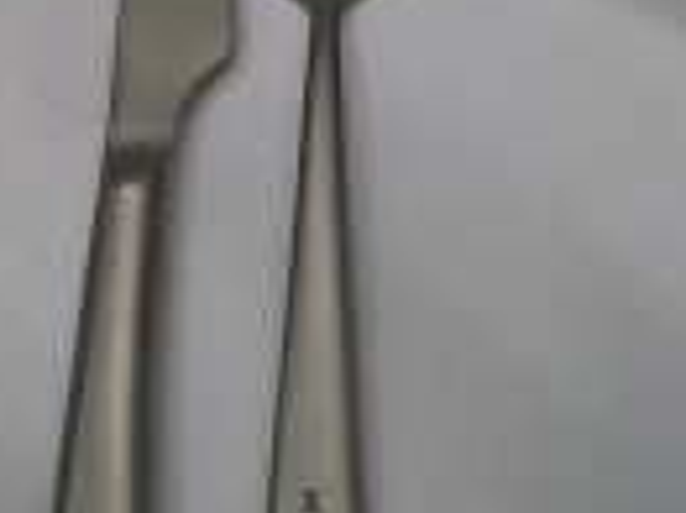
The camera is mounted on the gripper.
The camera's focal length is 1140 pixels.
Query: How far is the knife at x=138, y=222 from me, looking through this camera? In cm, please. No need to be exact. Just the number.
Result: 17
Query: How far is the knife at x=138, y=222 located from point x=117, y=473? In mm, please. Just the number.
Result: 41
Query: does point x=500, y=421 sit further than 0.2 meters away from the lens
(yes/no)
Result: no
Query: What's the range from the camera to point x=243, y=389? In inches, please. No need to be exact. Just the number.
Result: 6
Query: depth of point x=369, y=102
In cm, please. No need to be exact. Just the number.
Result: 19
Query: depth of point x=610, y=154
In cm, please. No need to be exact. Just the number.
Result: 18
